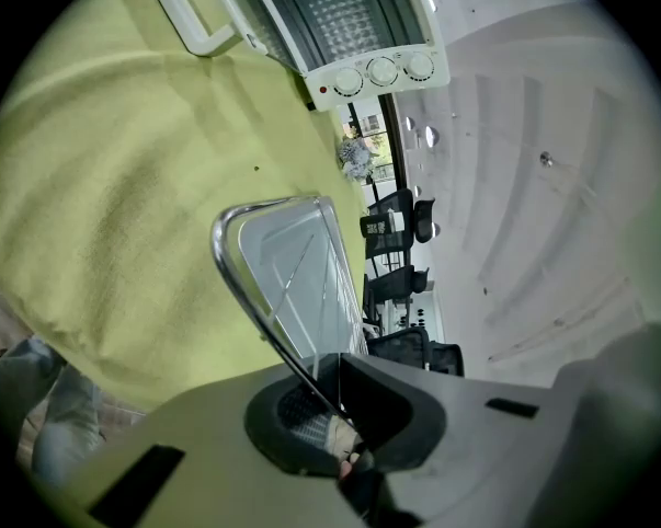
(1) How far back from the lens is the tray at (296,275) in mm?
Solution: 197 mm
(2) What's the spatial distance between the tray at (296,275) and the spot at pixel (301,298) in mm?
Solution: 30 mm
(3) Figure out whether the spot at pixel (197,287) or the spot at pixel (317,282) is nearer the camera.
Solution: the spot at pixel (197,287)
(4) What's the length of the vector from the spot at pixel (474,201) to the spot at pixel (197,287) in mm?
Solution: 5490 mm
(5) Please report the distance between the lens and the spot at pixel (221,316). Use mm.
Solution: 104 mm
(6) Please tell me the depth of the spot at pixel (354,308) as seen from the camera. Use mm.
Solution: 370 mm
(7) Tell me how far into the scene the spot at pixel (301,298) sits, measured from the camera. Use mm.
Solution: 202 mm
